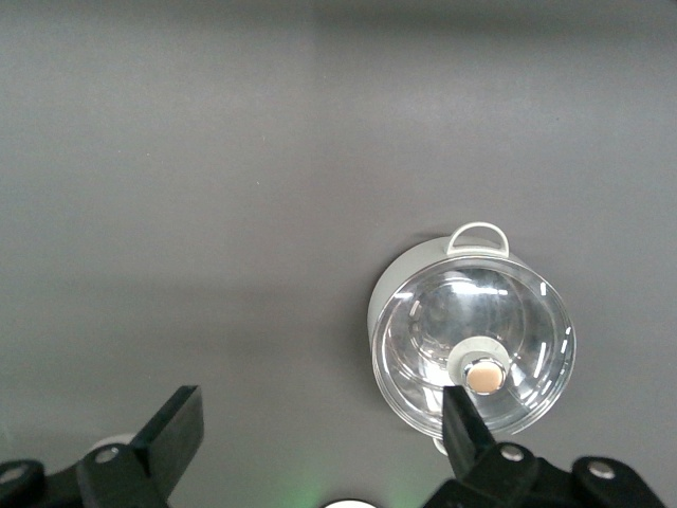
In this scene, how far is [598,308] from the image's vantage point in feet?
1.986

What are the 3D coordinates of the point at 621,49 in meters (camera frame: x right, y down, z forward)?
(0.366, -0.270, 0.531)

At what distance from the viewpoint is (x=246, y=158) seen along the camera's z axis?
58.4cm

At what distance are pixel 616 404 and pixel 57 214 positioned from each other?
0.913m

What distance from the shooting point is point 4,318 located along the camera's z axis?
0.657 m

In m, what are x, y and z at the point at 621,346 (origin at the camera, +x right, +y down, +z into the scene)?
(0.425, 0.138, 0.616)

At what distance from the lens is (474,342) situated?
0.456 metres

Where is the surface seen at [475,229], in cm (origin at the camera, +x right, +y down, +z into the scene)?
(17.6, -3.5, 53.5)

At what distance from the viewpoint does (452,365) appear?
46.0 cm

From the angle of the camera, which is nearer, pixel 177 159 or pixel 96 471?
pixel 96 471

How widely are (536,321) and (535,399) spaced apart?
0.315 feet

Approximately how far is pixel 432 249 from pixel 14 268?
642 mm

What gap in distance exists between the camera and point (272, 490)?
70.3cm

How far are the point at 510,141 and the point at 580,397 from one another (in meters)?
0.413

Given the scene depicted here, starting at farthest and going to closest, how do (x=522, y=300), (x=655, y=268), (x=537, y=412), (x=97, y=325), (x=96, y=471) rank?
(x=97, y=325)
(x=655, y=268)
(x=522, y=300)
(x=537, y=412)
(x=96, y=471)

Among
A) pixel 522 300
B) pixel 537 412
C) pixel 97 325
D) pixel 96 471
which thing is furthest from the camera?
pixel 97 325

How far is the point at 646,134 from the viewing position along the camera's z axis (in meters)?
0.551

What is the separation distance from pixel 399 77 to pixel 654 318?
514 millimetres

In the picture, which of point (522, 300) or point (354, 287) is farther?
point (354, 287)

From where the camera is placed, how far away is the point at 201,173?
59.2cm

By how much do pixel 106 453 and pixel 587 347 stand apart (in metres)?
0.679

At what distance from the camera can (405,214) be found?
0.590 meters
